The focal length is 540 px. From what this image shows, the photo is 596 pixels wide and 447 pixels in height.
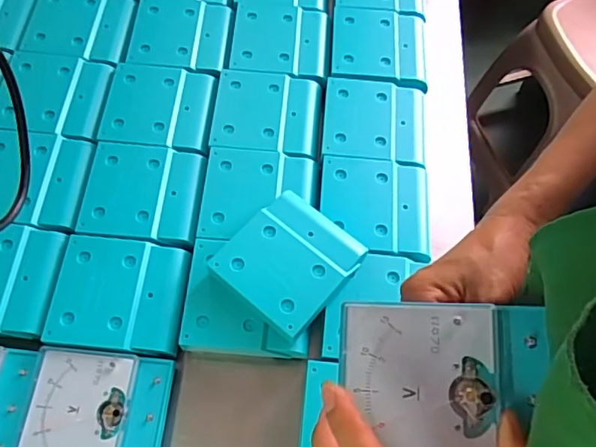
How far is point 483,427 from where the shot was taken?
0.282 metres

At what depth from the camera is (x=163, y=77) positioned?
1.924 ft

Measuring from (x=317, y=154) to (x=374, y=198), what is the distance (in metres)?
0.078

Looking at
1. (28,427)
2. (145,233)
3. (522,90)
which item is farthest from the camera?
(522,90)

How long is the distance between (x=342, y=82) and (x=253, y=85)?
98 millimetres

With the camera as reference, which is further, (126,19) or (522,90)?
(522,90)

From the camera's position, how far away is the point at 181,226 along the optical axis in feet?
1.703

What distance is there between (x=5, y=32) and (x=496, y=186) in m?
1.131

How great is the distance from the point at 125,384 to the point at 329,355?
177 millimetres

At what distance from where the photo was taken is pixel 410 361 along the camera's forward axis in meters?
0.298

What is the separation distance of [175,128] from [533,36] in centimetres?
91.7

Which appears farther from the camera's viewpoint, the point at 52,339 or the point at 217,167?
the point at 217,167

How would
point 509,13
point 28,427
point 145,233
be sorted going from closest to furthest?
point 28,427 → point 145,233 → point 509,13

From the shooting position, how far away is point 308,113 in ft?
1.912

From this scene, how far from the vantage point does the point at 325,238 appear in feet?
1.633

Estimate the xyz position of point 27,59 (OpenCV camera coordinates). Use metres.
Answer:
(-0.292, -0.177, 0.583)

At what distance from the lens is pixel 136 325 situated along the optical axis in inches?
18.80

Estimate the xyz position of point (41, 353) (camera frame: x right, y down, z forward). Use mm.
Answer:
(-222, 113, 467)

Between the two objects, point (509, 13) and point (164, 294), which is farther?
point (509, 13)

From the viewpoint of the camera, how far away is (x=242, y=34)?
61.4cm

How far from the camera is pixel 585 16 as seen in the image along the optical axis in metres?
1.125

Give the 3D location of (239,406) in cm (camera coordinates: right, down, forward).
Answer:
(-5.3, 16.5, 48.8)

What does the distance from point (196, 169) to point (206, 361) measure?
189 millimetres
